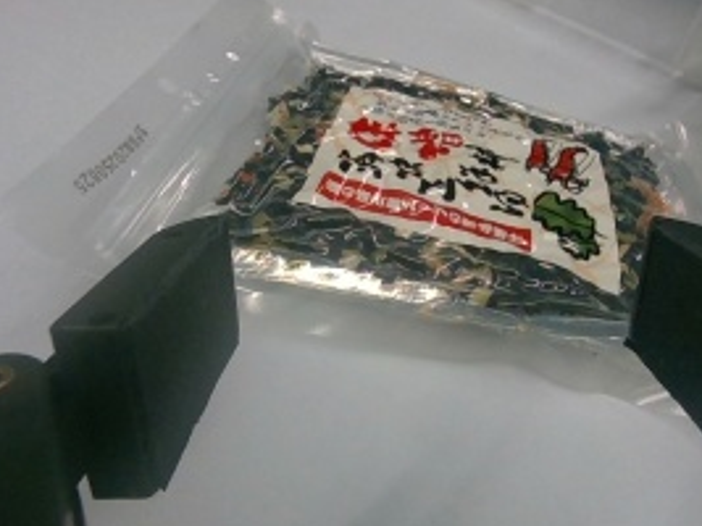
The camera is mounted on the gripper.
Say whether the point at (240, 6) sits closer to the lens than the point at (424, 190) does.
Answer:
no
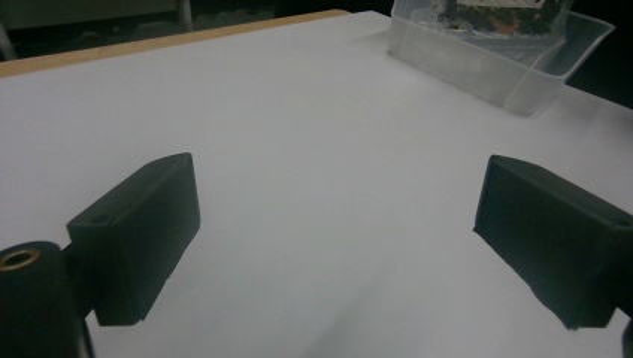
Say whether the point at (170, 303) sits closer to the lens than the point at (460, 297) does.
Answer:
yes
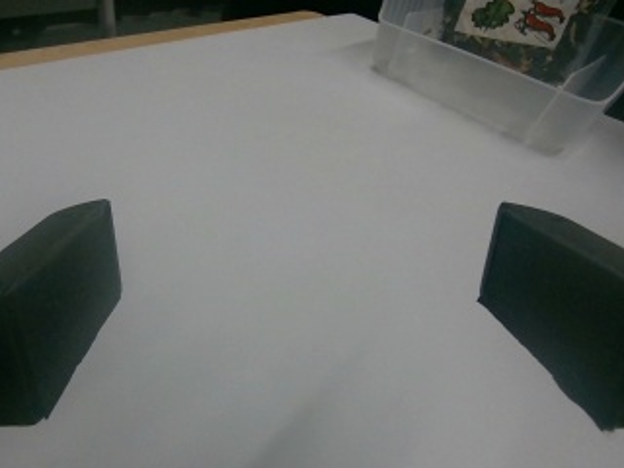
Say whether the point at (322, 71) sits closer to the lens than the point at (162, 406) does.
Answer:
no
